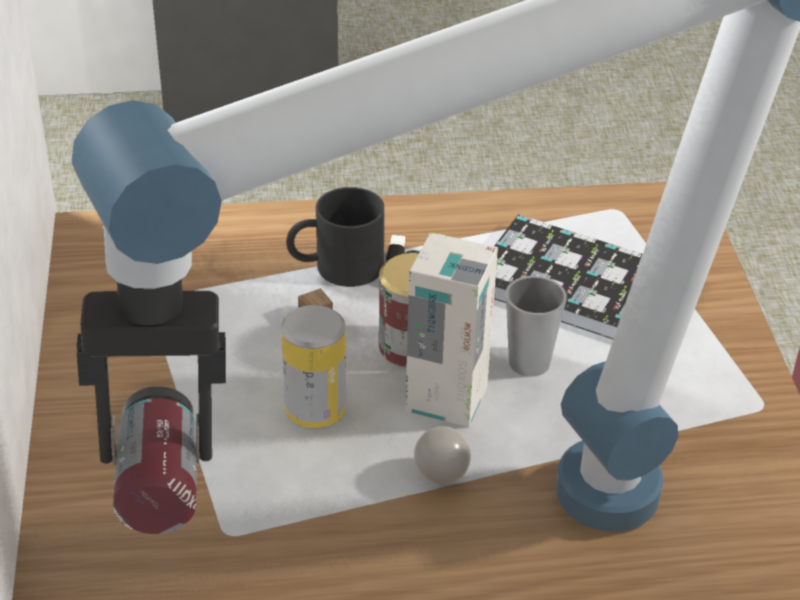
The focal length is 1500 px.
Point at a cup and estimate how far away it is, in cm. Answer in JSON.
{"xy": [533, 323], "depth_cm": 158.4}
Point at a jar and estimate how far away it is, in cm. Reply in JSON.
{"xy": [156, 461], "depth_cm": 114.6}
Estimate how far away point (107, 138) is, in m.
1.017
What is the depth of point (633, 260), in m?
1.773
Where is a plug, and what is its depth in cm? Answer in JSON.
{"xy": [395, 247], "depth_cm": 178.9}
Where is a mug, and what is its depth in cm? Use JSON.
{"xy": [345, 245], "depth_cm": 171.9}
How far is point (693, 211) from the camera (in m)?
1.275
